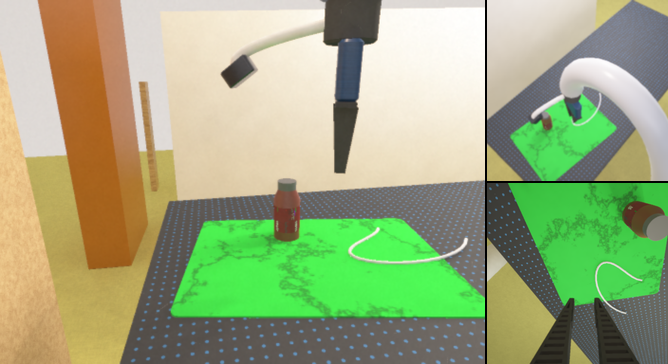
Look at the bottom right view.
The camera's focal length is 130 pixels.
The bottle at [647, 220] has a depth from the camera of 15 cm.
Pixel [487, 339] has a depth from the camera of 186 cm.
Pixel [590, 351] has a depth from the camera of 54 cm.
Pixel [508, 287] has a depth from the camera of 129 cm.
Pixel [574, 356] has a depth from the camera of 209 cm.
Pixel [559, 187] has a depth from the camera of 21 cm.
